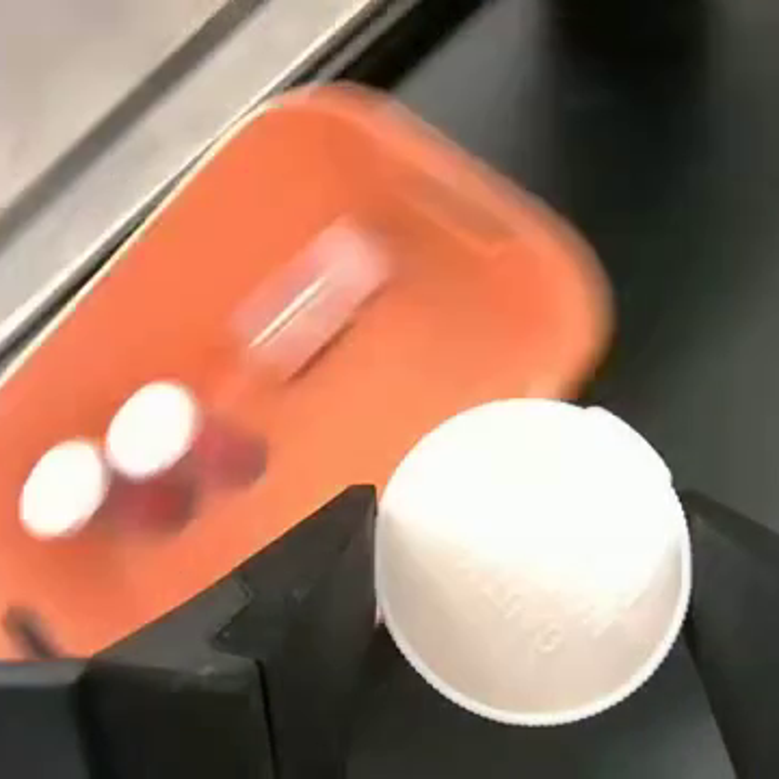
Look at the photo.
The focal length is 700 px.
> Give your best guess for how wide the white cap @ 70,479 is.
Approximately 3.5cm
> How far does the orange bin lie from the point of view of this shot?
Approximately 27.7cm
> Camera-to-white cap @ 70,479 range?
Approximately 23.0cm
> Taking depth into account, what's the distance between the orange bin @ 483,325 and the white cap @ 70,479?
Approximately 15.6cm
